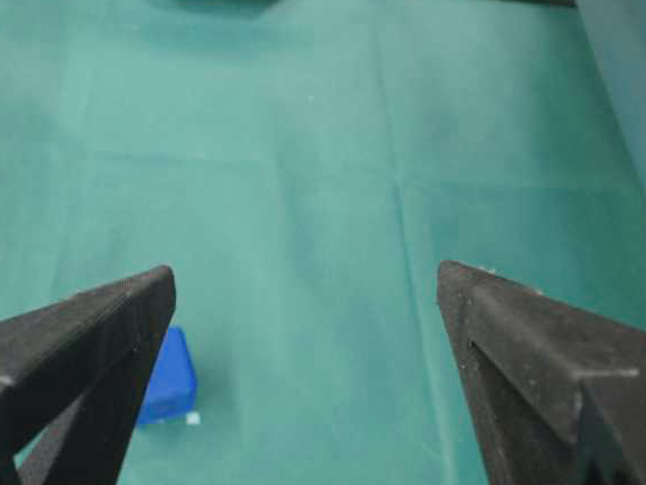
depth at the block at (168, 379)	0.403 m
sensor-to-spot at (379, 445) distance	0.455 m
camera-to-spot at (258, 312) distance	0.483 m
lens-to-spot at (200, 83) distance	0.571 m
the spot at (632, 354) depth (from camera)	0.095 m
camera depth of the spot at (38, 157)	0.505 m
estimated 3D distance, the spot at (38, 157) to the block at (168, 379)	0.202 m
